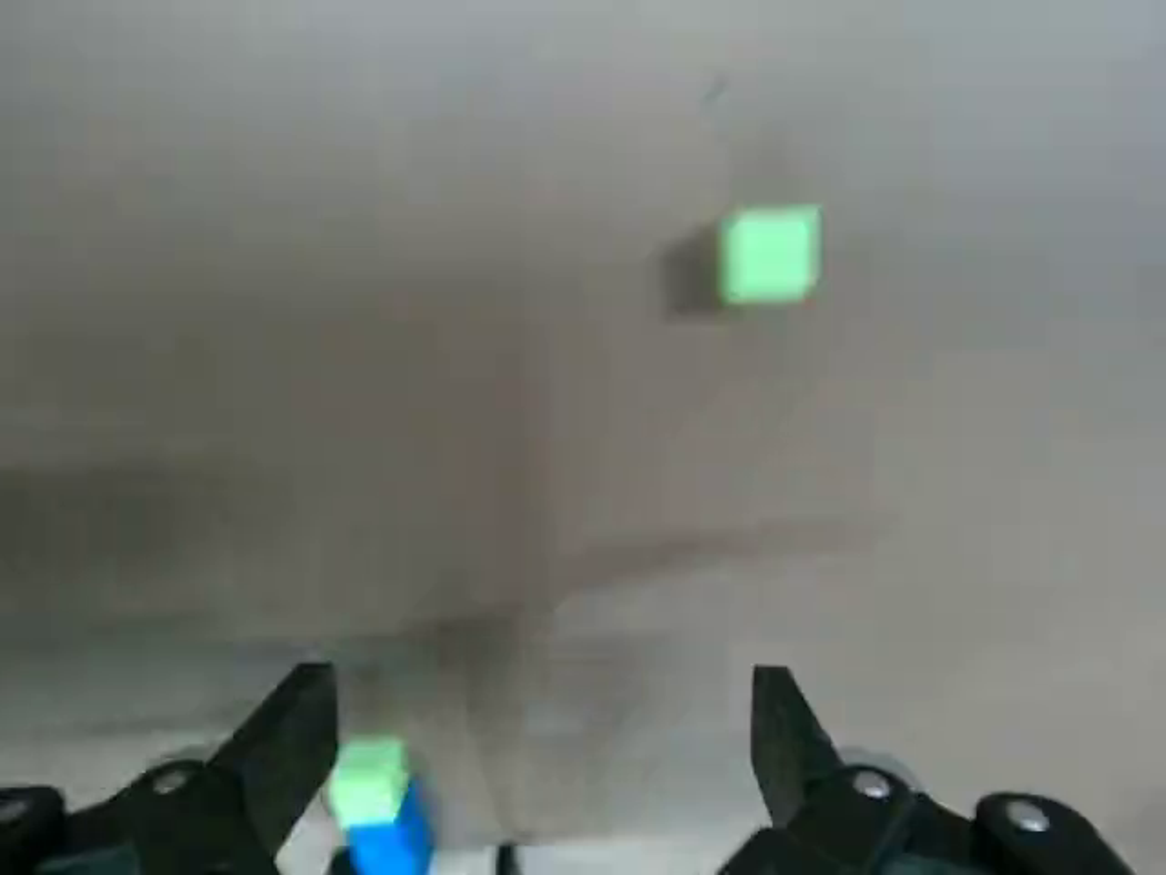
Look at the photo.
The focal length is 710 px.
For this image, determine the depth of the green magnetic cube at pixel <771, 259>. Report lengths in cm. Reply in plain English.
The distance from the camera to the green magnetic cube at pixel <771, 259> is 19.1 centimetres.
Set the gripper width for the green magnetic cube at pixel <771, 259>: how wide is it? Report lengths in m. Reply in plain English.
The true width of the green magnetic cube at pixel <771, 259> is 0.026 metres.
